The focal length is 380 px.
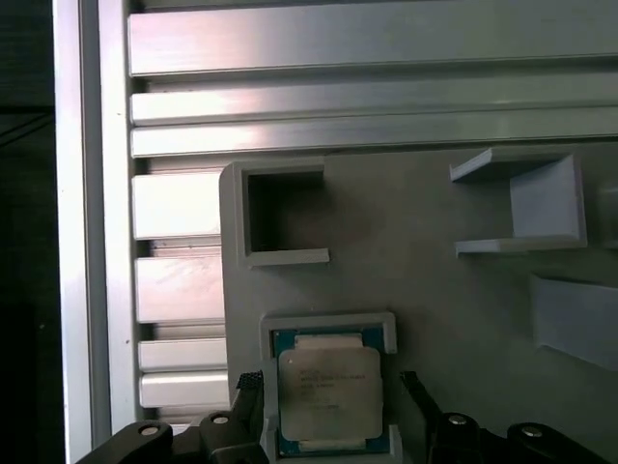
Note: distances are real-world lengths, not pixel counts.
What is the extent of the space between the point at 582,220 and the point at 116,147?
0.202 metres

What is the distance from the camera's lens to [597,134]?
0.184 metres

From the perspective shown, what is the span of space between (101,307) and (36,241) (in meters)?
1.067

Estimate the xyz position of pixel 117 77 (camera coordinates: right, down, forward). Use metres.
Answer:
(-0.093, -0.077, 0.186)

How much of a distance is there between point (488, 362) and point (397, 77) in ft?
0.464

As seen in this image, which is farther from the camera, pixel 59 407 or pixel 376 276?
pixel 59 407

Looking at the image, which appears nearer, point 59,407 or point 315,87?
point 315,87

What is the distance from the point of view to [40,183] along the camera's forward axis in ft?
3.428

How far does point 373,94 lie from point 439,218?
0.224 ft

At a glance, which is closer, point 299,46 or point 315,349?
point 315,349

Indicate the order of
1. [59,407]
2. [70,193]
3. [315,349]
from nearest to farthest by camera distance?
1. [315,349]
2. [70,193]
3. [59,407]

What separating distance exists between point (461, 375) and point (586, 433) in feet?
0.208

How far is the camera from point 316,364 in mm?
159

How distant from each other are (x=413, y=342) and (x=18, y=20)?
1397 millimetres

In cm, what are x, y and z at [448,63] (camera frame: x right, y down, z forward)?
(6.9, -8.4, 18.6)

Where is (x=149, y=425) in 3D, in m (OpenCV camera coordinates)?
(-0.044, 0.053, 0.106)

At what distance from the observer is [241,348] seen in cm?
17.4

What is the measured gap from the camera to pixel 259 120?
0.611ft

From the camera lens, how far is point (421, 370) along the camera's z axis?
17.4cm

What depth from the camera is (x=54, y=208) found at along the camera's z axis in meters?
1.042

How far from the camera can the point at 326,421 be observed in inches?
6.24

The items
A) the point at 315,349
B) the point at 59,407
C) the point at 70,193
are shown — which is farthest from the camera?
the point at 59,407

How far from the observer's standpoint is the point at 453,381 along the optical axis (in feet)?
0.571
